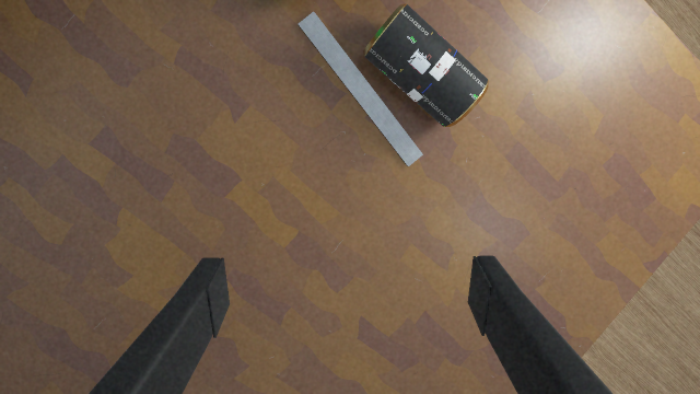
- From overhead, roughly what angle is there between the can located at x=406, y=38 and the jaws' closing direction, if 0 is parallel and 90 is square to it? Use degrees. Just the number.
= 40
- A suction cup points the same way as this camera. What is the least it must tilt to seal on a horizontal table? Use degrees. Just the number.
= 9
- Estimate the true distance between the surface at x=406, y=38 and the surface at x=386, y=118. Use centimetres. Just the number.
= 9
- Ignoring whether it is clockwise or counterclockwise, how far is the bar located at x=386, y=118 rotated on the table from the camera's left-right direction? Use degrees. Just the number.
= 51
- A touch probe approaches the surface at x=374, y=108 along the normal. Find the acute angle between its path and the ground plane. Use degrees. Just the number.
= 90
